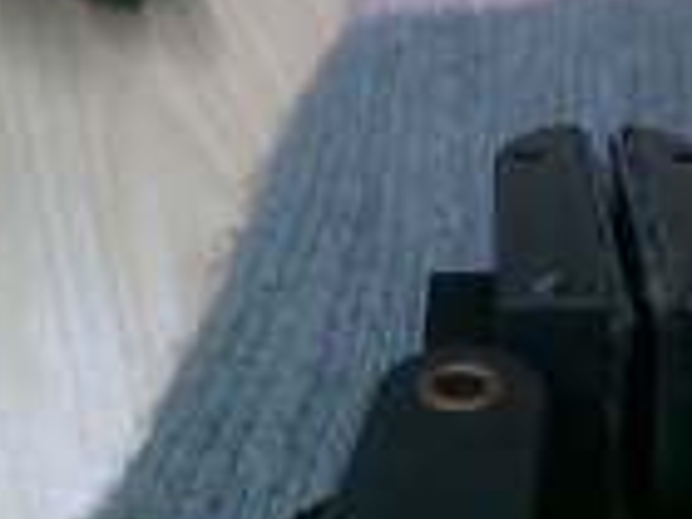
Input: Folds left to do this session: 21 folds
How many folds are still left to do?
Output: 21 folds
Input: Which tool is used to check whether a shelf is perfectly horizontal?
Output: A spirit level
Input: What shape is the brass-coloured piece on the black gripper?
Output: A round ring
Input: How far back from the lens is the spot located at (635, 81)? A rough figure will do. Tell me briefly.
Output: 132mm from the camera.
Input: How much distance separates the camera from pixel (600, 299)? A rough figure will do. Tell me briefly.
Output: Approximately 73mm.
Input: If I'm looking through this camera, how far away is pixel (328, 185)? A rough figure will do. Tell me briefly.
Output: Close to 136mm.
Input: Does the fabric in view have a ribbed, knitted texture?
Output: Yes
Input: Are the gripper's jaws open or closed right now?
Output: Closed, or very nearly
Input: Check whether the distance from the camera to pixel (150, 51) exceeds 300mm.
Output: nope
